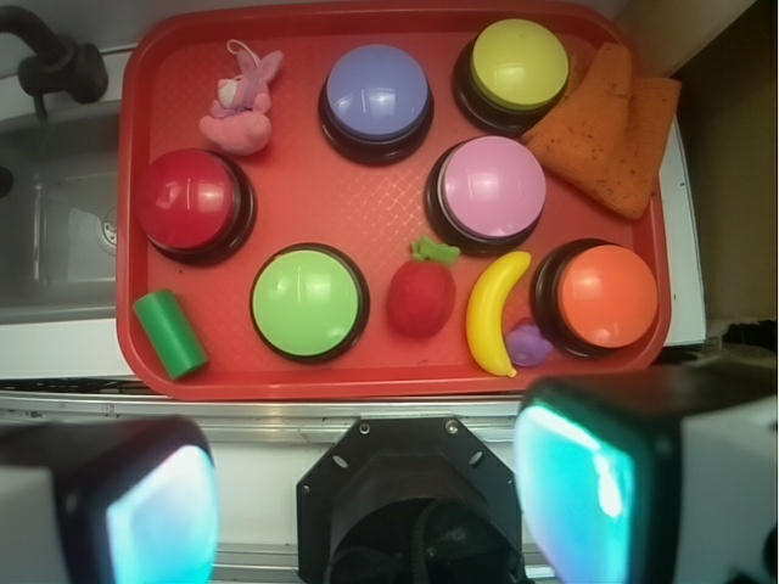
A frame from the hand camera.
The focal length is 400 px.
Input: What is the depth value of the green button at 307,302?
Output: Somewhere near 272 mm.
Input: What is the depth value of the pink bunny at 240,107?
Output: Somewhere near 286 mm.
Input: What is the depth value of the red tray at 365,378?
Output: Somewhere near 292 mm.
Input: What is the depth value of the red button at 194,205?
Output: Somewhere near 276 mm.
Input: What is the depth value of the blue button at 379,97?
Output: Somewhere near 275 mm.
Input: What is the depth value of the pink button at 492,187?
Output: Somewhere near 281 mm.
